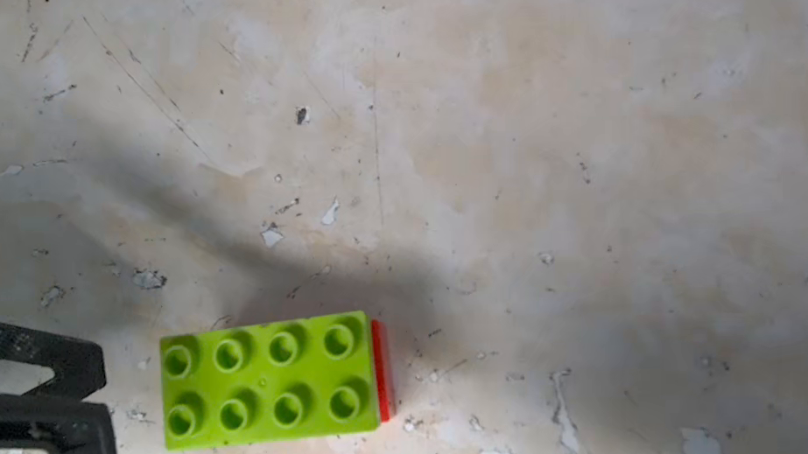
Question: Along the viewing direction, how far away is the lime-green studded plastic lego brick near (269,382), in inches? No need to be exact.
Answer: About 6 inches.

